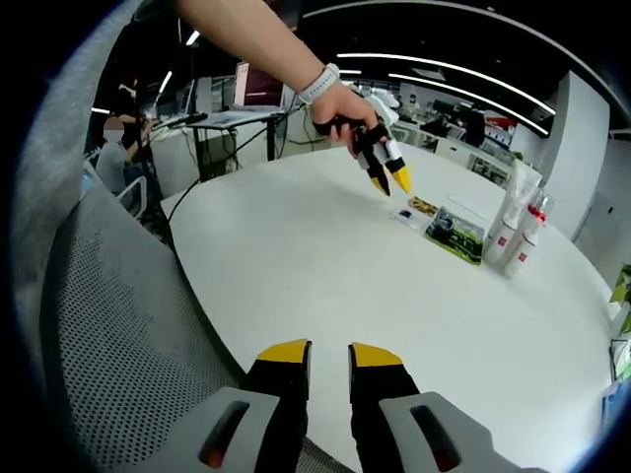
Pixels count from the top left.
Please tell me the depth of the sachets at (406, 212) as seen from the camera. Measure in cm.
38.3 centimeters.
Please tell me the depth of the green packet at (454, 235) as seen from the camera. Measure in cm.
33.3 centimeters.
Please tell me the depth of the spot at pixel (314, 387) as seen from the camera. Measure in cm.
14.7 centimeters.
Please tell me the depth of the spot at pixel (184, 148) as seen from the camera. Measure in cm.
123.5 centimeters.
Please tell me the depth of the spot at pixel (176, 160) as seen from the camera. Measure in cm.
122.8 centimeters.
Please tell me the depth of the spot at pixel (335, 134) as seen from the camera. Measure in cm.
29.7 centimeters.
